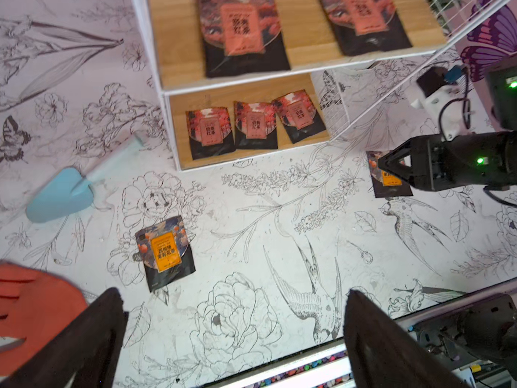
<question>How far must I push the gripper forward so the fingertips line up with the orange glove?</question>
<answer>The gripper's remaining advance to be level with the orange glove is 0.170 m.</answer>
<question>State the distance between the gripper fingertips and the whole blue trowel.</question>
<answer>From the fingertips, the distance to the whole blue trowel comes to 0.409 m.</answer>
<question>Could you estimate how far the bottom board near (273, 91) is from the fingertips of the gripper?</question>
<answer>The distance from the fingertips to the bottom board is 0.441 m.</answer>
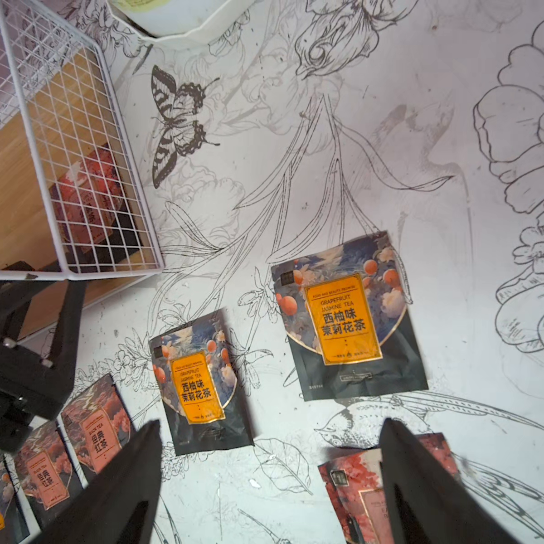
<question>How far must I push the gripper forward so the fingertips line up with the yellow label near (337, 299)?</question>
<answer>The gripper's remaining advance to be level with the yellow label near (337, 299) is 0.105 m.</answer>
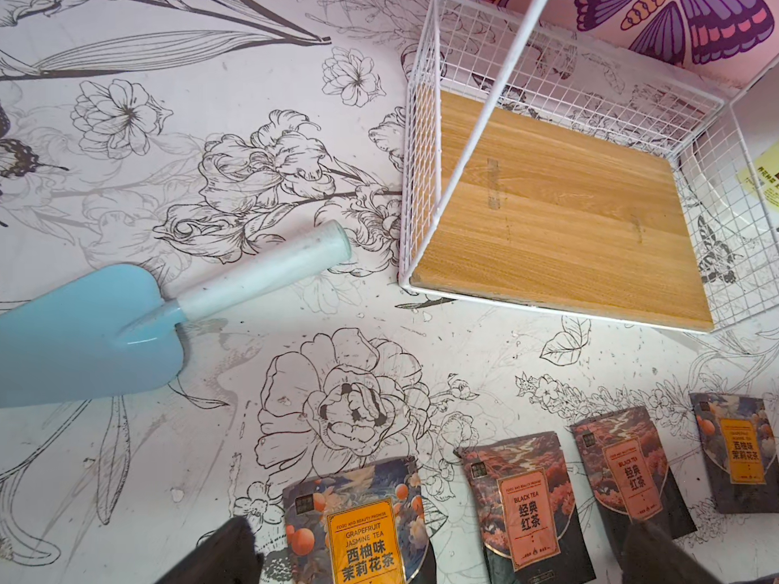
<question>How far must I push the gripper forward so the fingertips line up with the pale blue plastic scoop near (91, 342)?</question>
<answer>The gripper's remaining advance to be level with the pale blue plastic scoop is 0.115 m.</answer>
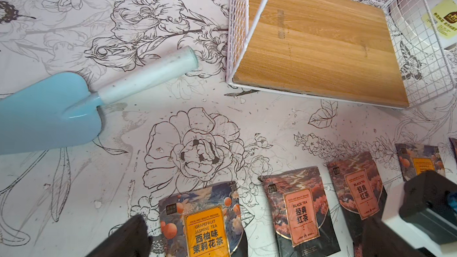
<question>How far must I push the gripper forward so the fingertips line up with the yellow label near (208, 248)?</question>
<answer>The gripper's remaining advance to be level with the yellow label near (208, 248) is 0.064 m.</answer>
